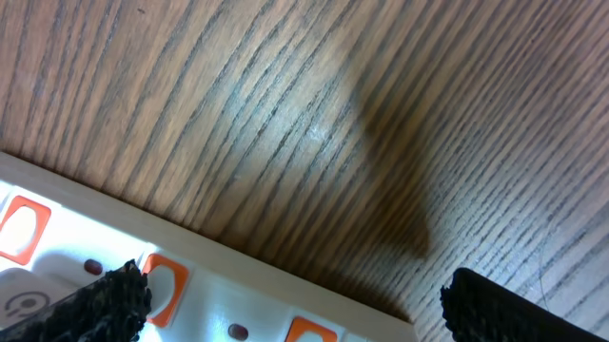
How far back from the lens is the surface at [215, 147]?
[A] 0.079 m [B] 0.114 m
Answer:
B
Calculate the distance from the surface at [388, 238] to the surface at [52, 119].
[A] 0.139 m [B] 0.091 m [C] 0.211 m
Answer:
A
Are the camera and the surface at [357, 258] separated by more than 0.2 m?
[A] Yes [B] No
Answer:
B
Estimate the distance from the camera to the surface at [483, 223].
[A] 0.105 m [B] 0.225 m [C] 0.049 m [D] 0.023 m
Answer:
A
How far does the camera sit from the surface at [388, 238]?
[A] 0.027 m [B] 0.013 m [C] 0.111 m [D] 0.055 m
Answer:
C
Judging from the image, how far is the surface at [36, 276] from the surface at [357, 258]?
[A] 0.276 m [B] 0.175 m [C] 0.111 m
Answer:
C
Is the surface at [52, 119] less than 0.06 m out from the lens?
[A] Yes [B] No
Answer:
B
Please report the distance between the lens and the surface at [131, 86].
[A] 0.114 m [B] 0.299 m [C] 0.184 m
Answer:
A
